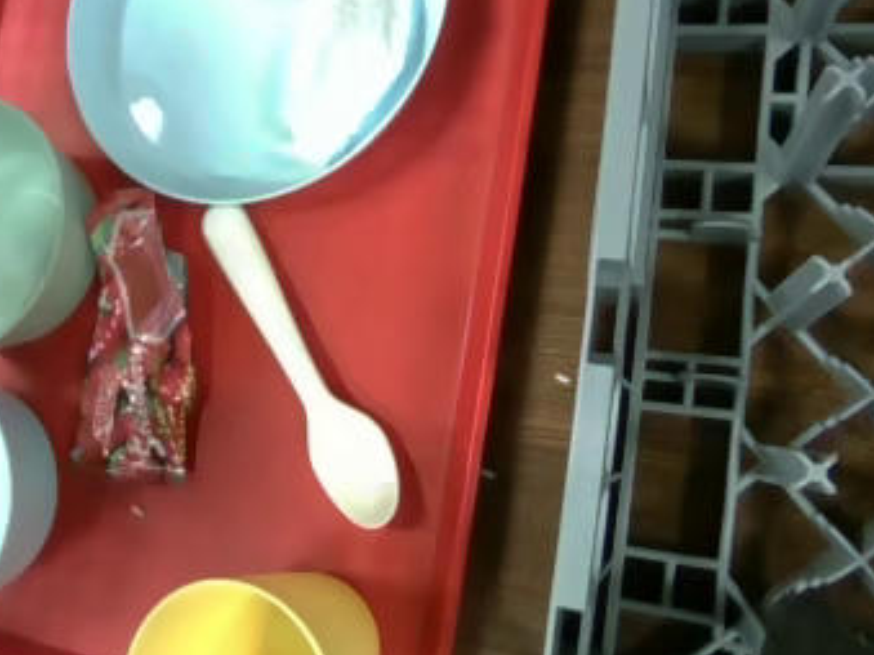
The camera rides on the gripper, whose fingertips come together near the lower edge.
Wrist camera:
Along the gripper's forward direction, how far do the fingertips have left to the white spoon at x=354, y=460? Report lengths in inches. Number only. 8.4
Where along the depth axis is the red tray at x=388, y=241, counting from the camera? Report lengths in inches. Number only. 14.0
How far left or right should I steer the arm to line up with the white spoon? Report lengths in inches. 0.2 left
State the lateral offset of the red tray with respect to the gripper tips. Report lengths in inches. 0.3 right
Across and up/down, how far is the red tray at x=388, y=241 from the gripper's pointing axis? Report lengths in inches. 0.3 right, 1.7 down
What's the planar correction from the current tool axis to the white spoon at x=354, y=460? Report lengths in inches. 0.2 left, 4.7 down
